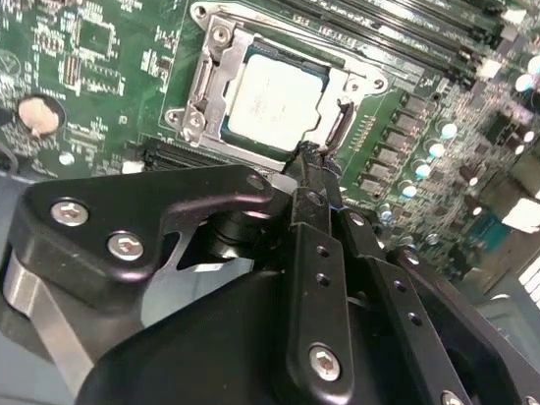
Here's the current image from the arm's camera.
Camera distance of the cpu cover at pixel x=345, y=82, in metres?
The camera is 0.189m from the cpu cover at pixel x=345, y=82.
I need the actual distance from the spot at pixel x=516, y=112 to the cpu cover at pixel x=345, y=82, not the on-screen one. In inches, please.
Looks like 3.8in.
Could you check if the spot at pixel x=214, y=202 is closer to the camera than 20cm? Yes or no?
yes
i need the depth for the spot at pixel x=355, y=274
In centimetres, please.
The spot at pixel x=355, y=274 sits about 10.2cm away.
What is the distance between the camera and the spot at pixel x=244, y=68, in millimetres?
It's 188mm away.
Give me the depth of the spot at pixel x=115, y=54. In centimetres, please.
19.3cm.
